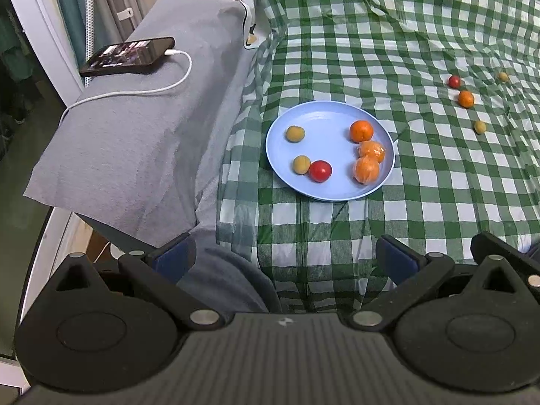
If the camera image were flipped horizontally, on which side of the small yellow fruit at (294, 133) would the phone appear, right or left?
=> right
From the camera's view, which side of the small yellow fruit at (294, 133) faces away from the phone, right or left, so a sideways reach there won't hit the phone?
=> right
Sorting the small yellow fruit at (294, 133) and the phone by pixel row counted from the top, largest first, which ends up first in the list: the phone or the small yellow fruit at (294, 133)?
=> the small yellow fruit
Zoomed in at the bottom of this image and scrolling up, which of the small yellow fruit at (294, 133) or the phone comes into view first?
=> the small yellow fruit
